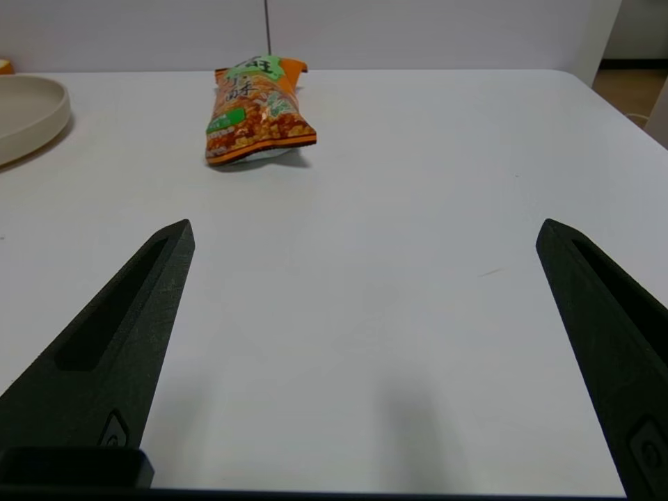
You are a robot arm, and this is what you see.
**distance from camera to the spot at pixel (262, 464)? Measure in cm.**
~19.1 cm

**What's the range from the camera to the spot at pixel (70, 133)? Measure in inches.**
~17.9 in

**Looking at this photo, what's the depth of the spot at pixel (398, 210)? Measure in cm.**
~34.4 cm

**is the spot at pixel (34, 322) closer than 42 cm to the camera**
yes

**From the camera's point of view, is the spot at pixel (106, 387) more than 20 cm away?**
no

